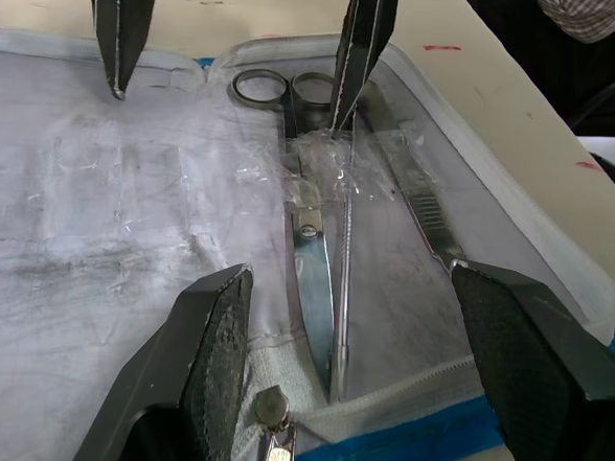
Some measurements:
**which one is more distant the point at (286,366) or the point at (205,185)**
point at (205,185)

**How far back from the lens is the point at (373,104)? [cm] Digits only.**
15.8

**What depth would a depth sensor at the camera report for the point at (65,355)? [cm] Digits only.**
8.4

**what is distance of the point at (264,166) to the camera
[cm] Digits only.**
12.8

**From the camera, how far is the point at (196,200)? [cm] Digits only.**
11.6

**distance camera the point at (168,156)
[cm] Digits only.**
12.7

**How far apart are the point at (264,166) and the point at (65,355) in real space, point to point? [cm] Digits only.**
7.3

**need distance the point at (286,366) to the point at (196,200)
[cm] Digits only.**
5.4

